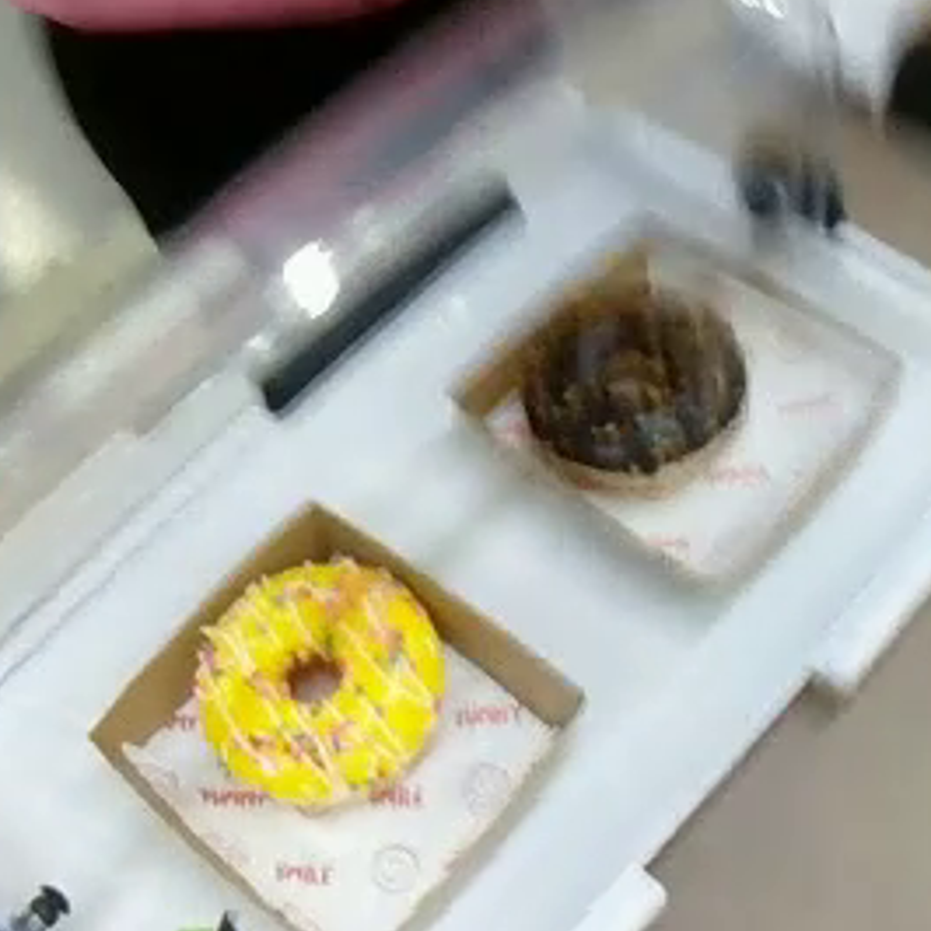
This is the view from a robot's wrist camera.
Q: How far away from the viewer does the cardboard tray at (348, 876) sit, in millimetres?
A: 453 mm
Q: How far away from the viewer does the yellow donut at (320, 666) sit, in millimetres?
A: 477 mm
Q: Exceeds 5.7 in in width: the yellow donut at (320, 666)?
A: no
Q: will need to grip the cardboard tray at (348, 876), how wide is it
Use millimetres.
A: 143 mm
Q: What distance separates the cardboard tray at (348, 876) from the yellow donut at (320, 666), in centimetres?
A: 8.1 cm
